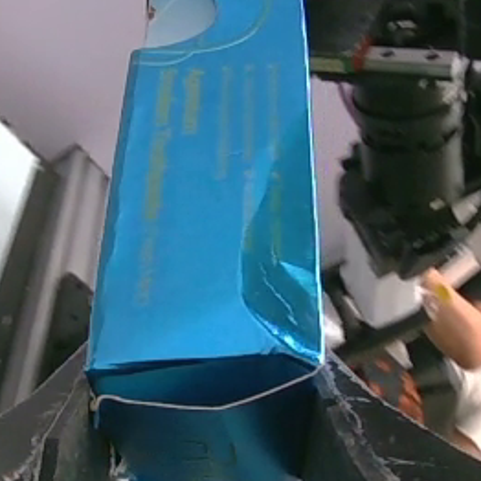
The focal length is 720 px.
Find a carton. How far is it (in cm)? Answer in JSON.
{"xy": [204, 335], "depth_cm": 11.5}
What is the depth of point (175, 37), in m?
0.160
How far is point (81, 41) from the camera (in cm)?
69.7
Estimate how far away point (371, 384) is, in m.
0.948
